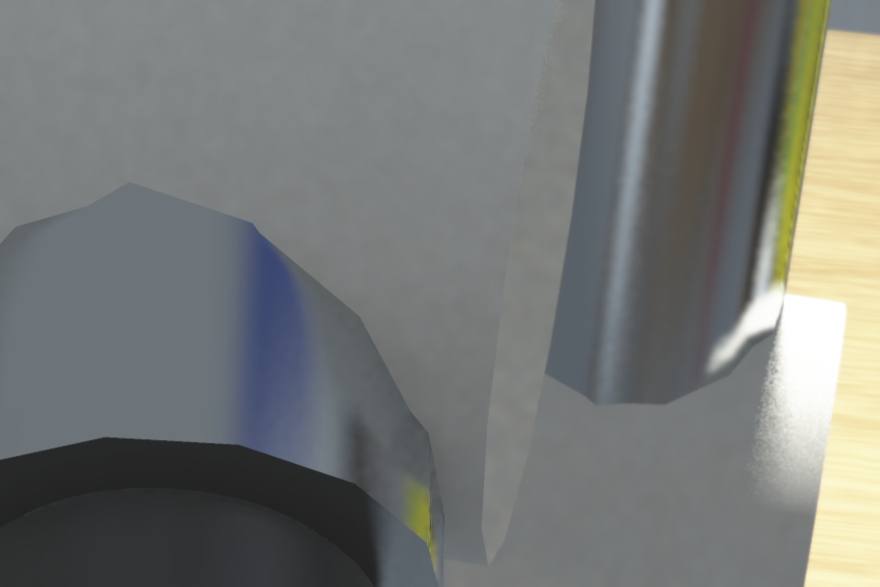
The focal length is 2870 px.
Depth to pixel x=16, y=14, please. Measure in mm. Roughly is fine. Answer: 381
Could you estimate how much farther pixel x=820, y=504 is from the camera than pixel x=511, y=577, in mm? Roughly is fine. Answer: 267
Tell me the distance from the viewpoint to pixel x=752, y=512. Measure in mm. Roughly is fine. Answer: 676
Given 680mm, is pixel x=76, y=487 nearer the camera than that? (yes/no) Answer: Yes.
